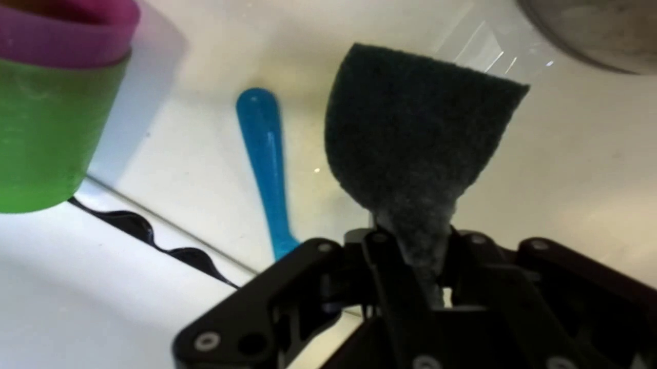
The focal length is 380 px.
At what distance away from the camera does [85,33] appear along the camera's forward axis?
134 millimetres

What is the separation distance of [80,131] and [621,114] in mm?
271

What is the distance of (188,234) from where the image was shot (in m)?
0.236

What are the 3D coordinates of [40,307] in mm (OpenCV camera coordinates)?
(-187, 78, 242)

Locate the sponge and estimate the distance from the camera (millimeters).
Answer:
[410,122], 130 millimeters

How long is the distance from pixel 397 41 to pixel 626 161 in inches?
5.99

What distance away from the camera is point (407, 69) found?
130mm

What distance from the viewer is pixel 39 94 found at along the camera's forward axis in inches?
5.41

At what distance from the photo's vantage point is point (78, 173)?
0.184 m

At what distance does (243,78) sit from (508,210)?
175 millimetres

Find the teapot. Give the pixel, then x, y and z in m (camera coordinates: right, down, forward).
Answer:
(611, 31), at (0.138, -0.077, 0.186)

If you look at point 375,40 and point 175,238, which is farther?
point 175,238

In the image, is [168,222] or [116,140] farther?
[168,222]

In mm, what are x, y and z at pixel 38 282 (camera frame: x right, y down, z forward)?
(-184, 61, 236)

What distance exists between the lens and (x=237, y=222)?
233mm

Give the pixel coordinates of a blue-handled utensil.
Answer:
(265, 148)

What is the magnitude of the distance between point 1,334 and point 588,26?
15.13 inches

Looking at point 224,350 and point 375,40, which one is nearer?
point 224,350

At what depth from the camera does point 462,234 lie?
0.131 meters

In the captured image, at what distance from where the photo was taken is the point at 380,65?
0.132 metres
